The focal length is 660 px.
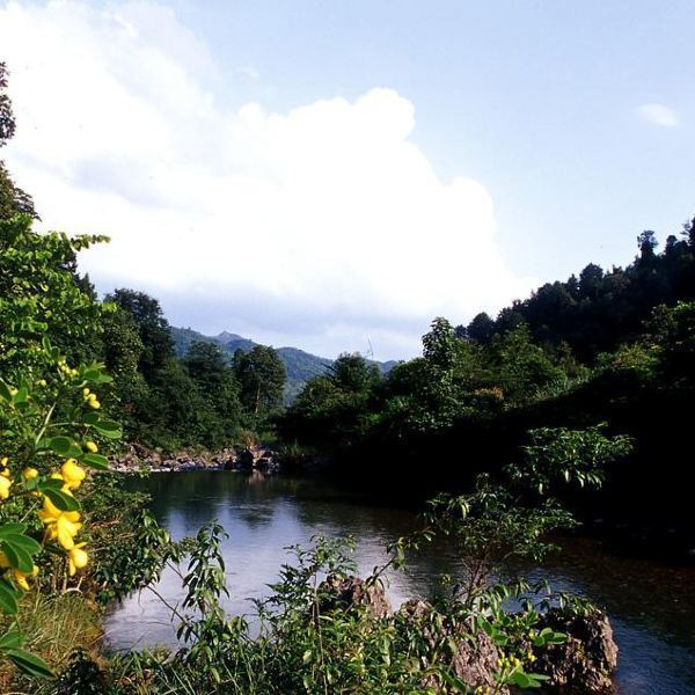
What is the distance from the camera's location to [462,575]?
10797 mm

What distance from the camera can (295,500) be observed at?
65.9 feet

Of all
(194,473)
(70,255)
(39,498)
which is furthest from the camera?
(194,473)

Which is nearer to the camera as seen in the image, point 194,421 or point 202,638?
point 202,638

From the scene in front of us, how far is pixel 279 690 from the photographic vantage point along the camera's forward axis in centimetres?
260

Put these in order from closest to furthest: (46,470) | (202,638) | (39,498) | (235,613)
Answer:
1. (39,498)
2. (202,638)
3. (46,470)
4. (235,613)

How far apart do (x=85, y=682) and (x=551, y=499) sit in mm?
2581

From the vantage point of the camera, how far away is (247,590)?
378 inches

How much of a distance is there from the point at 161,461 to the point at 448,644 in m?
31.6

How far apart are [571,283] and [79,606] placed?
132ft

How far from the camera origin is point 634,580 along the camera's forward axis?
34.5 ft

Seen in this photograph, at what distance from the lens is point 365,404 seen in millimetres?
31859

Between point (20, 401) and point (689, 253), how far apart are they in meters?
39.6

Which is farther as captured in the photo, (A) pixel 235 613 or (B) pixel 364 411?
(B) pixel 364 411

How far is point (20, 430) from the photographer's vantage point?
1.60 m

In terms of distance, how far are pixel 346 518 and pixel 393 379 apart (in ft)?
45.9

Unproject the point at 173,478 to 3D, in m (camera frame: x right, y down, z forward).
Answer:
(-6.90, 5.20, 25.92)

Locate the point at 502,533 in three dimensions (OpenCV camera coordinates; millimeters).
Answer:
(808, 971, 3422)

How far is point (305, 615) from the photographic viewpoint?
3.22 metres

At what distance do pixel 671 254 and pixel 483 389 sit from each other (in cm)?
2360

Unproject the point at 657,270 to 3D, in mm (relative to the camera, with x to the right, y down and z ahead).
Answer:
(17336, -4310, 36656)

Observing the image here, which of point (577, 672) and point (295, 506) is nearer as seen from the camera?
point (577, 672)

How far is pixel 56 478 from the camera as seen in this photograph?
1.06 m
